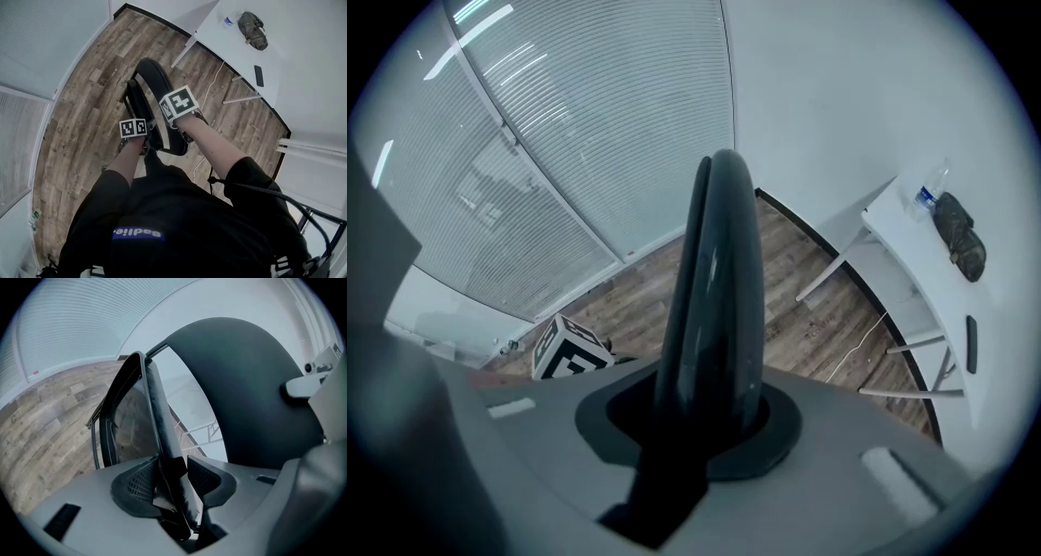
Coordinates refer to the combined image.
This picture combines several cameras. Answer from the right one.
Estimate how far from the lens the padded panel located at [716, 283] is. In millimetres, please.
66mm

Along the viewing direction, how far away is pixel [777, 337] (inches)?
36.1in

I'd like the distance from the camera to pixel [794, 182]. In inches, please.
38.7in

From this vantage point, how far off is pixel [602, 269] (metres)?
1.250m

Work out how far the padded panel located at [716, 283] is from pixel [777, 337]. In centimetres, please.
107.7cm

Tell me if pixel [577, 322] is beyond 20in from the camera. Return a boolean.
true

